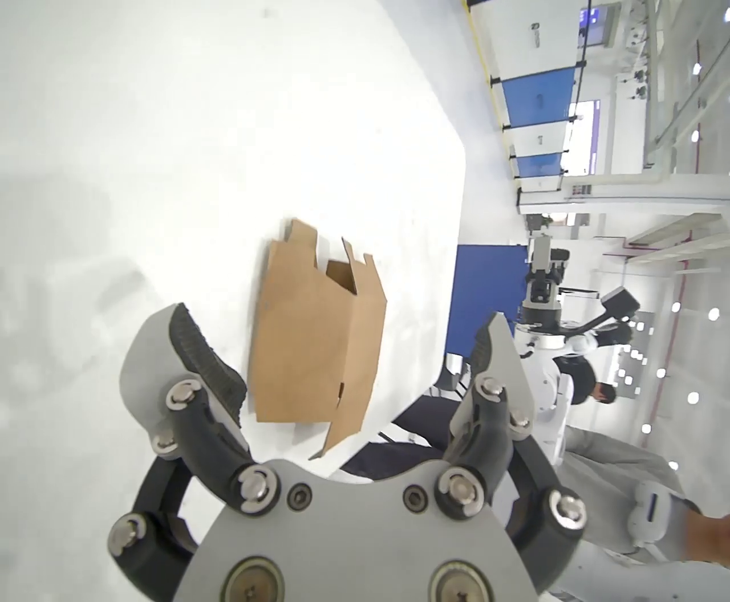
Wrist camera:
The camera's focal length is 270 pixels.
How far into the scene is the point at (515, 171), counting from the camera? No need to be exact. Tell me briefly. Approximately 213 inches.
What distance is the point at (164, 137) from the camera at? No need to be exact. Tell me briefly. It's 6 inches away.
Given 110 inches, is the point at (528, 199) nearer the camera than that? no
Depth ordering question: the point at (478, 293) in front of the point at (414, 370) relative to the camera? no
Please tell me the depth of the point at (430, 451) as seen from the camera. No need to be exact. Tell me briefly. 35 inches or so.
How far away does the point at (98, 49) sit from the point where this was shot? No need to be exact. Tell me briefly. 5 inches or so.
